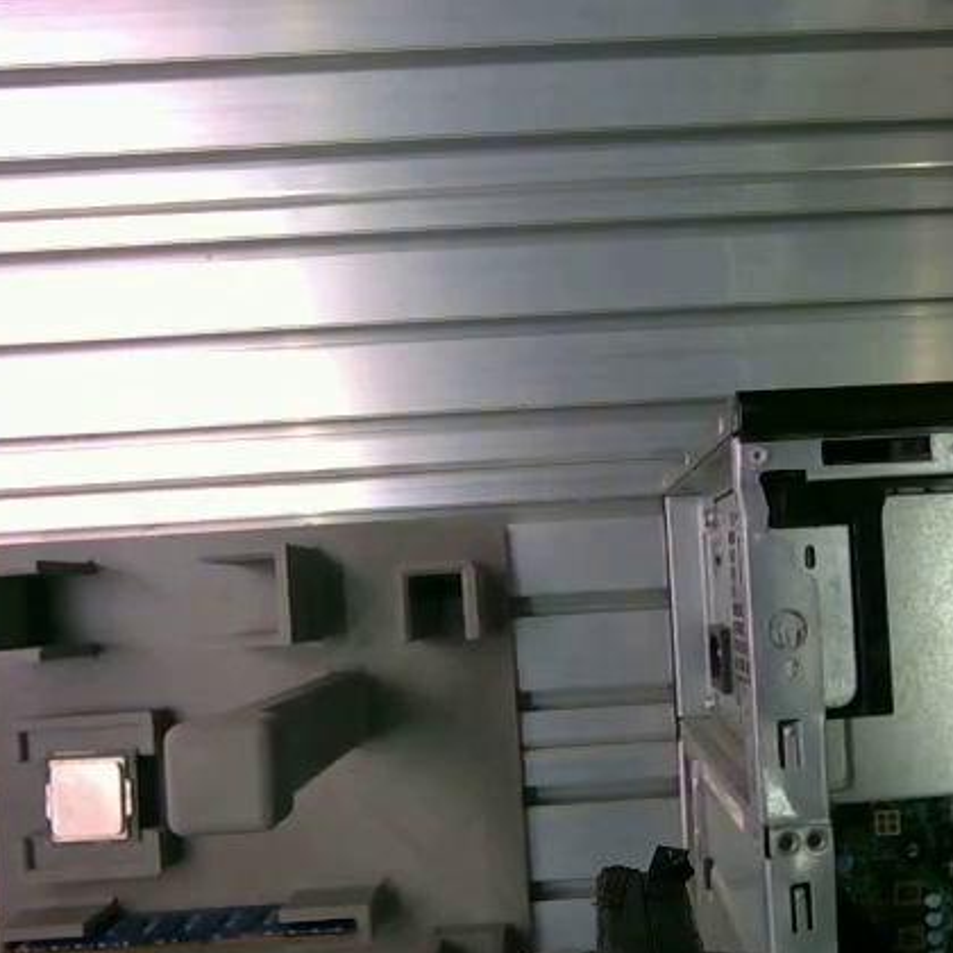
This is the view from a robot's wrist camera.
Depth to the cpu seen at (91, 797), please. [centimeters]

About 35.6 cm.

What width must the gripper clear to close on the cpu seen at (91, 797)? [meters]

About 0.034 m.

